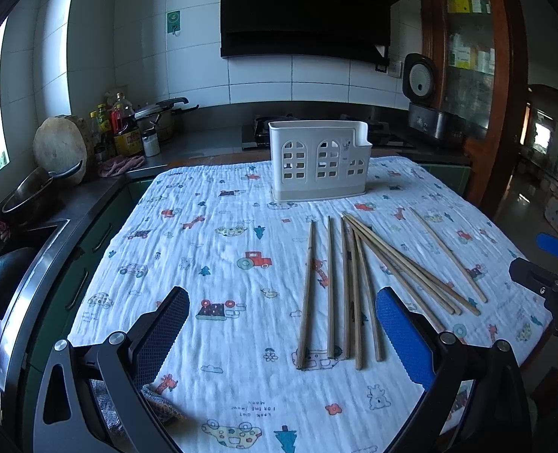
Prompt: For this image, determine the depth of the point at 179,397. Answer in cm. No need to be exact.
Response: 16 centimetres, roughly.

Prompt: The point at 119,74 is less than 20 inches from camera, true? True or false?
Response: False.

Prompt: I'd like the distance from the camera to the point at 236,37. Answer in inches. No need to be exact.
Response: Approximately 32 inches.

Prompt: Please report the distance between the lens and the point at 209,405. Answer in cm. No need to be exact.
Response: Around 15 centimetres.

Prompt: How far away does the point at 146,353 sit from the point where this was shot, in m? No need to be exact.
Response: I'd say 0.06 metres.

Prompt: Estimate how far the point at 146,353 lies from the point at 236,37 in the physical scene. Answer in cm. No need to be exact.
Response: Somewhere around 122 centimetres.

